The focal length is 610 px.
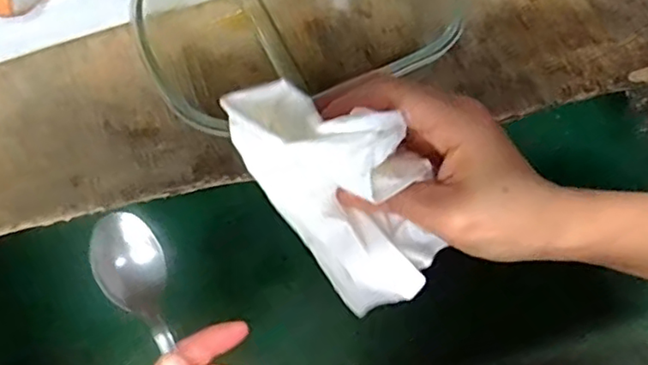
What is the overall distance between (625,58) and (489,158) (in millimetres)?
236

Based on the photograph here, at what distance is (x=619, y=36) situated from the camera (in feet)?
1.448

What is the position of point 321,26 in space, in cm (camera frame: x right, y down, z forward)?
(-0.2, -11.5, 45.1)

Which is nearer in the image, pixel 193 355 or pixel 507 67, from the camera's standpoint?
pixel 193 355

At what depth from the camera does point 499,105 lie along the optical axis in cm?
42.9

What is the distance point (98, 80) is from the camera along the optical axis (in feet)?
1.418

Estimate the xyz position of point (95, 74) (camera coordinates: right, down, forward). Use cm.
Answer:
(-16.2, -7.7, 43.5)

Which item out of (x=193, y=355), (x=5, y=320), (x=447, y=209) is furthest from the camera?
(x=5, y=320)

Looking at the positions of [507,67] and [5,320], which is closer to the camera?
[507,67]

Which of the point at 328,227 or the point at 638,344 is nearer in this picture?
the point at 328,227

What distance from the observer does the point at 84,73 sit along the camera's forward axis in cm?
43.5

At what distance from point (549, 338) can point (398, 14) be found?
0.353 metres

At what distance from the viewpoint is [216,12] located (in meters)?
0.451

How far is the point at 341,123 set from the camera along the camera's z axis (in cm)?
24.2

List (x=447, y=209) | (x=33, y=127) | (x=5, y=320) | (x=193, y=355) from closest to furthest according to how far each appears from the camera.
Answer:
(x=447, y=209)
(x=193, y=355)
(x=33, y=127)
(x=5, y=320)

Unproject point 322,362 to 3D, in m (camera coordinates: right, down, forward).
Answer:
(-0.001, 0.172, 0.585)

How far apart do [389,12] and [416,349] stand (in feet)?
1.070

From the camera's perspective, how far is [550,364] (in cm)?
58.4

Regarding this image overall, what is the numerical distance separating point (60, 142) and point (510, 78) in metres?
0.314

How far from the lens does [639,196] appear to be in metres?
0.296

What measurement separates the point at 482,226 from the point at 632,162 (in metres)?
0.513

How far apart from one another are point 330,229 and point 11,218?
0.236 metres

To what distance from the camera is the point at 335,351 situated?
1.936 ft
